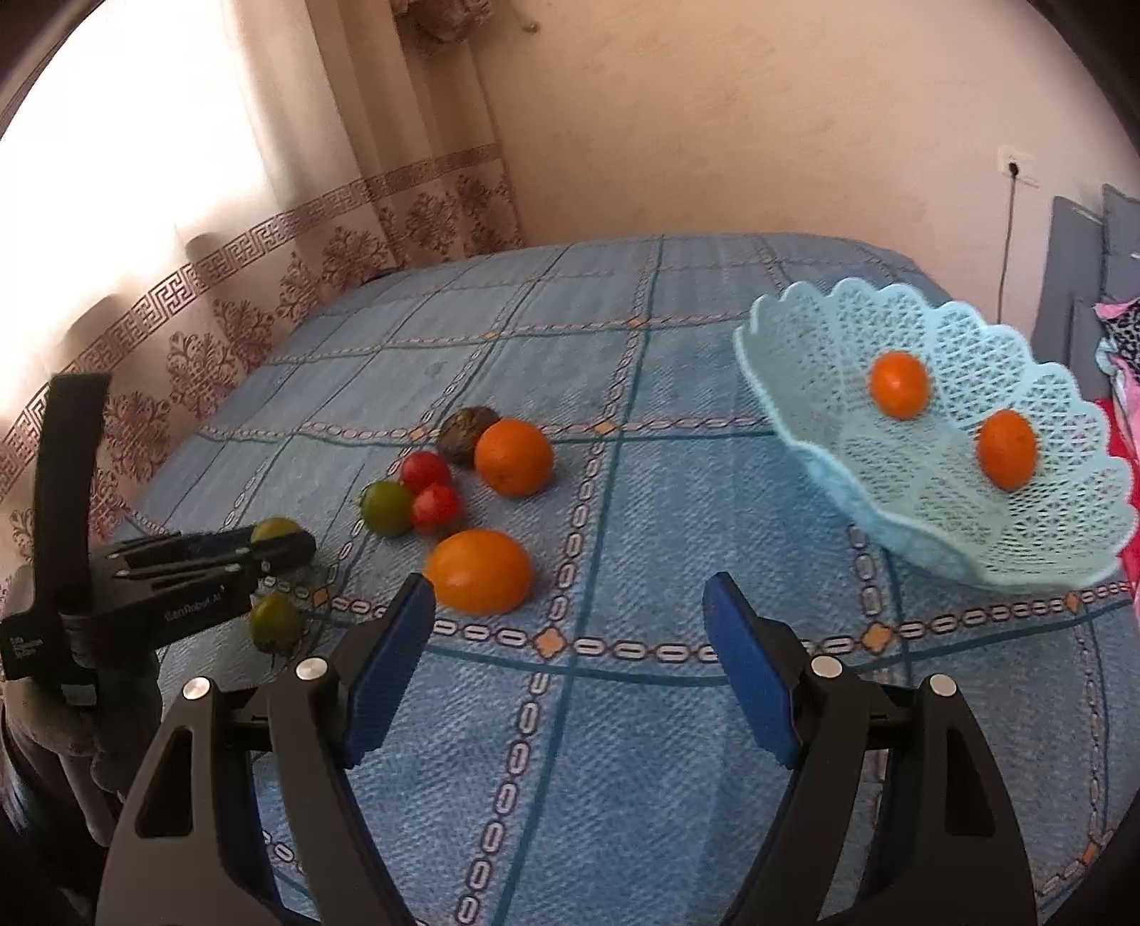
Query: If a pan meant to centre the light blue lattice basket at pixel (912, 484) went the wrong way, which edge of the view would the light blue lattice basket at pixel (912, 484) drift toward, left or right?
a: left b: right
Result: b
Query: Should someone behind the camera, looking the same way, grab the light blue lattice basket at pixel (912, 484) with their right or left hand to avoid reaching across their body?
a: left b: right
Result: b
